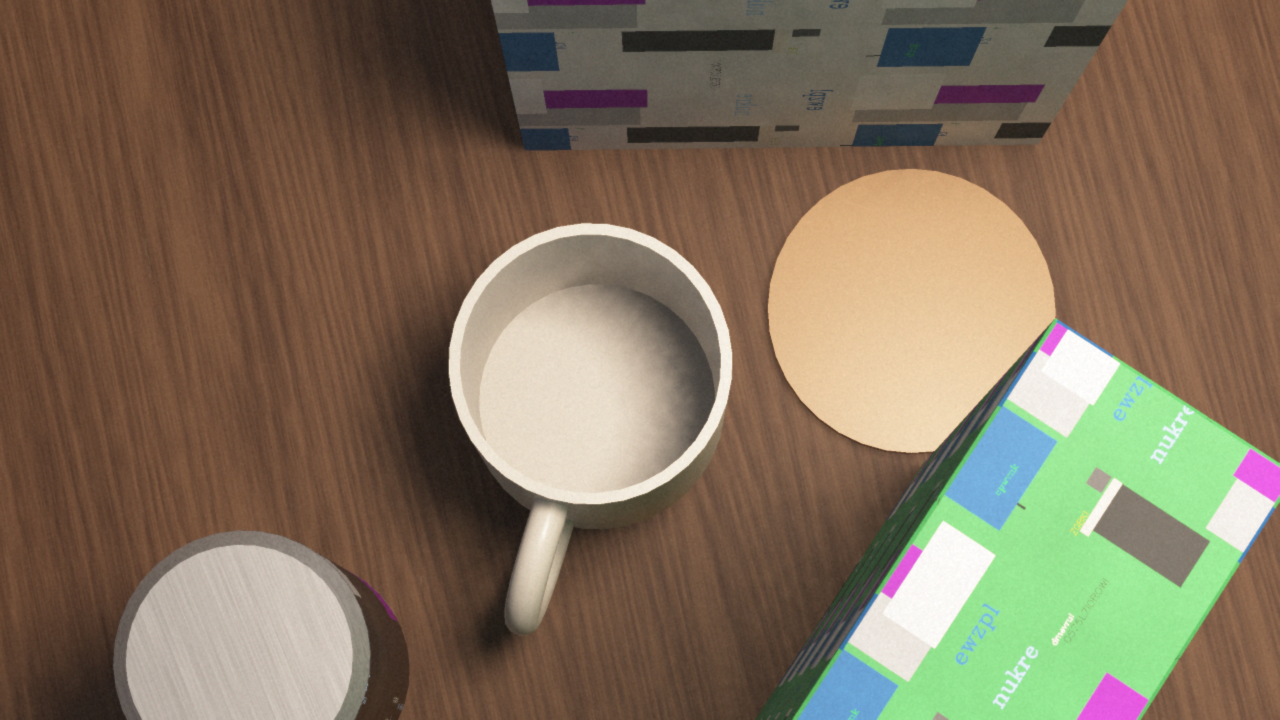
In this image, which is closer: the spot at pixel (840, 610) or the coaster at (905, 305)?

Going with the spot at pixel (840, 610).

Please determine how far apart the spot at pixel (1122, 477) and the spot at pixel (17, 670) are. (in mm)

Straight line: 404 millimeters.

How far is the spot at pixel (1122, 477) from where the picture was taken? (in mm)

552 millimeters or so.

In this picture, how far from the camera is the mug at (588, 388)? (in mm)

840 millimeters from the camera.

Find out if the spot at pixel (338, 624) is farther than 550 millimeters from the camera
Return a boolean.

True

How much distance separates the camera from the spot at pixel (577, 465)? (in mm)

It's about 836 millimeters away.

